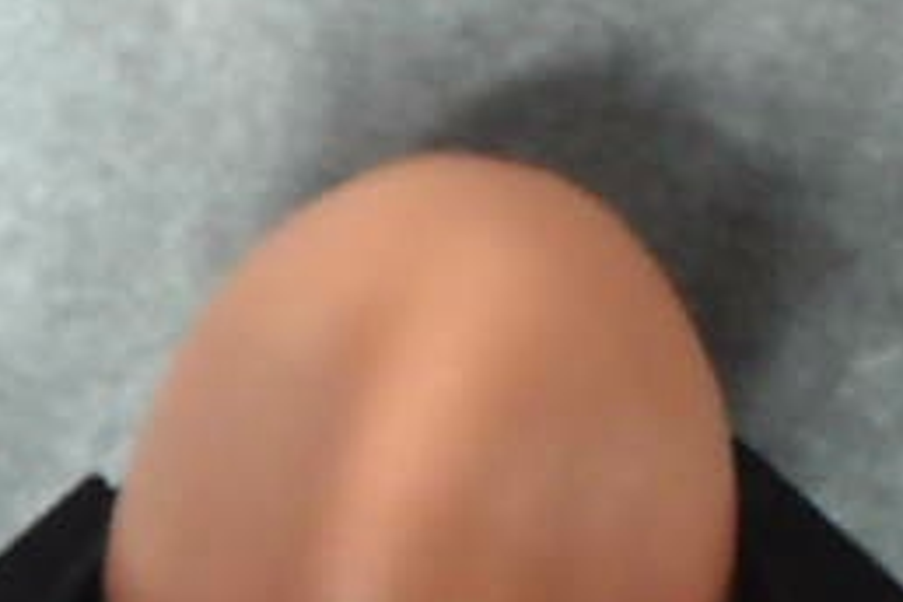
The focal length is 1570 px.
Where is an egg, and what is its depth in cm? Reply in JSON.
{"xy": [421, 554], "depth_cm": 8.6}
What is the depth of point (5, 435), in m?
0.137
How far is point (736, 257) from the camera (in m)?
0.129
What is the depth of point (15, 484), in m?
0.136
